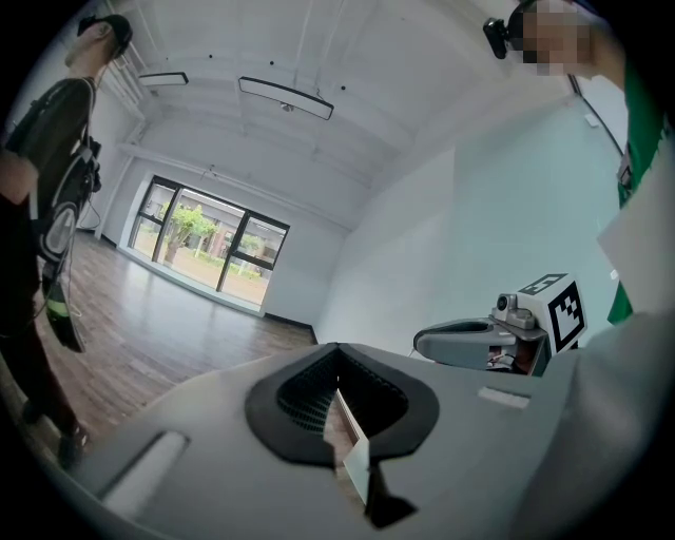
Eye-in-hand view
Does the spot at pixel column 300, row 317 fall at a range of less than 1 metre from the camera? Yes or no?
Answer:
no
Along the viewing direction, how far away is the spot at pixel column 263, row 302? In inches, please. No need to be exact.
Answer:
~99 inches
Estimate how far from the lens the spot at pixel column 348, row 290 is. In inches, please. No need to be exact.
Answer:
~76 inches
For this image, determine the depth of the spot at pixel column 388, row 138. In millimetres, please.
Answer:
~1924 millimetres
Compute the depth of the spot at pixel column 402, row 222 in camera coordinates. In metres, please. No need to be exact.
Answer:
~1.40 metres
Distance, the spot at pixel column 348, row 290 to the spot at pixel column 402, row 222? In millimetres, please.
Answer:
~998 millimetres
